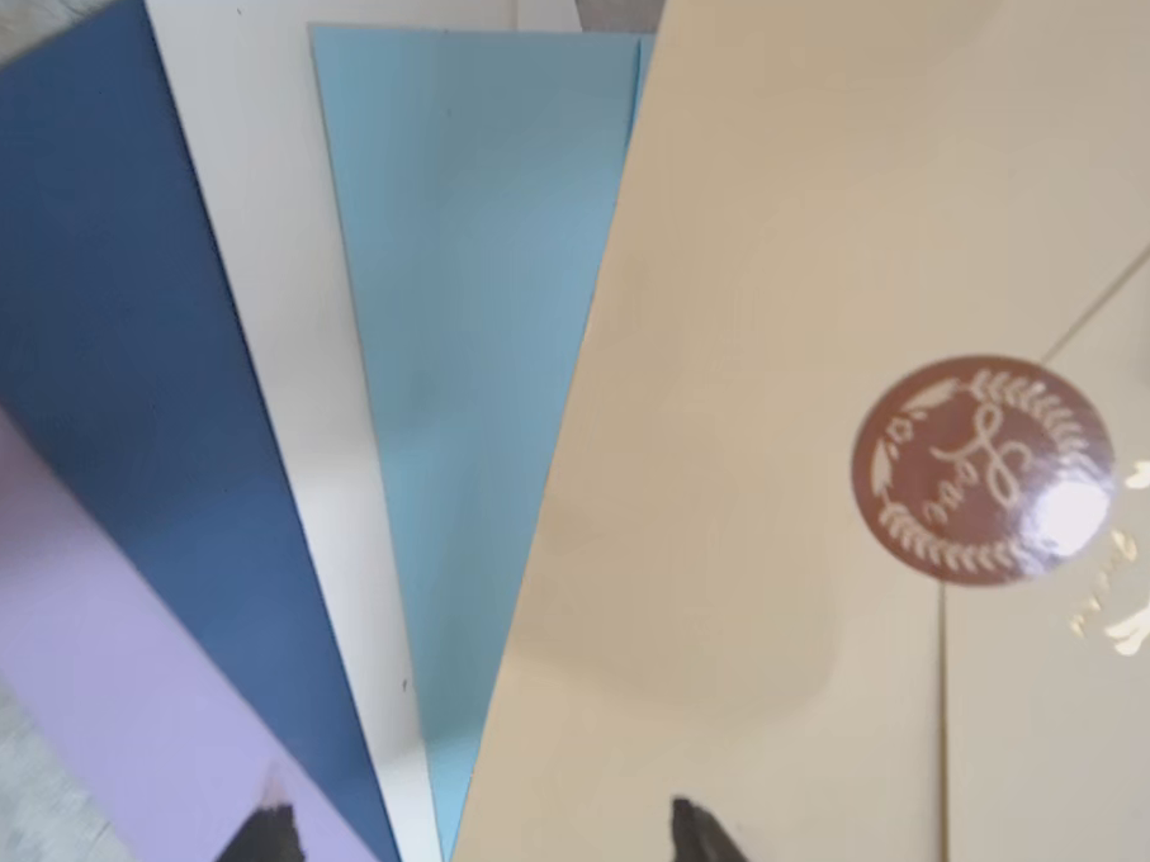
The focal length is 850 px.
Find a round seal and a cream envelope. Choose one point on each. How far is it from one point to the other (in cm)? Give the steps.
Round seal: at (982, 460), depth ≈ 12.0 cm
Cream envelope: at (230, 32), depth ≈ 18.0 cm
Offset in the image plane ≈ 14.7 cm
Depth offset = 18.0 - 12.0 = 6.0 cm
Total distance = √(offset in the image plane² + depth offset²) = √(14.7² + 6.0²) = 15.9 cm
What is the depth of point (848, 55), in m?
0.116
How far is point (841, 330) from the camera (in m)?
0.123
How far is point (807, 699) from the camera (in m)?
0.133
